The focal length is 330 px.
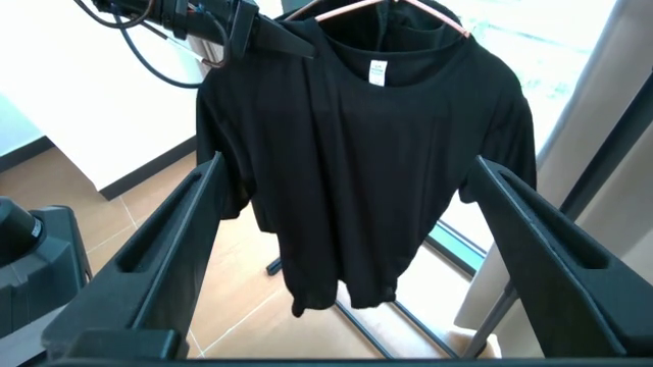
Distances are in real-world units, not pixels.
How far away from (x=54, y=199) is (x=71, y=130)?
0.526 meters

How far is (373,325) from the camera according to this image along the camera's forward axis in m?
1.238

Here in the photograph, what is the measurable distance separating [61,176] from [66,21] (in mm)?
1005

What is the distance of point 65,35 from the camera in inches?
54.46

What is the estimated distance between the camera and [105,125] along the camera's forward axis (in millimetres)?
1648

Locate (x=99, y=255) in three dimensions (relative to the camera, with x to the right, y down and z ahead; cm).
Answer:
(-106.5, 32.9, 155.1)

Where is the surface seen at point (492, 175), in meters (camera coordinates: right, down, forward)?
(0.068, -0.004, 0.132)

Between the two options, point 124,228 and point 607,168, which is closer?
point 607,168

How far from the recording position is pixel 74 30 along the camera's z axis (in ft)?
4.580

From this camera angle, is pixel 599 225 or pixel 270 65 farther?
pixel 599 225

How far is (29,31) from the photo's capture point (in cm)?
130.5

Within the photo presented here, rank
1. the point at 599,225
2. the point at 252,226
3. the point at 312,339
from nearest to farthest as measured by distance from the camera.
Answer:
the point at 599,225 < the point at 312,339 < the point at 252,226

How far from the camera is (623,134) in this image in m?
0.331

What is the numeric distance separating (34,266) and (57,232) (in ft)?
0.197

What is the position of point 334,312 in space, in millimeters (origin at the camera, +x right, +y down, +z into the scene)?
(39, 486, 1265)

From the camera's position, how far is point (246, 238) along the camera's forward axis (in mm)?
1517

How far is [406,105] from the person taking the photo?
363 mm

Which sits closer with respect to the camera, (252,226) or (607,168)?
(607,168)

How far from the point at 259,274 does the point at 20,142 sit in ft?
6.010

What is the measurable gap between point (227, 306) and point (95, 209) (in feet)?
3.310

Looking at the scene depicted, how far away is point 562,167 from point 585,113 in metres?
0.117

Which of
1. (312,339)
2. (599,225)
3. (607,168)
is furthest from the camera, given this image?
(312,339)

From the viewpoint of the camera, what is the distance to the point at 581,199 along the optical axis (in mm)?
408
